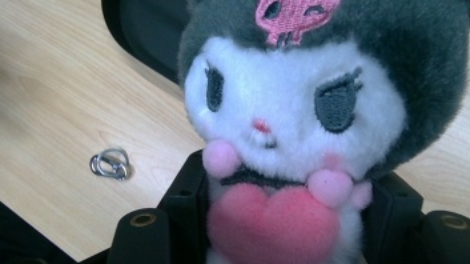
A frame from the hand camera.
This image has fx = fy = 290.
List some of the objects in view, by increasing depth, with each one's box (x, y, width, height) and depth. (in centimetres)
black plastic tray: [101, 0, 88, 83], 31.1 cm
silver metal key ring: [89, 148, 41, 33], 31.1 cm

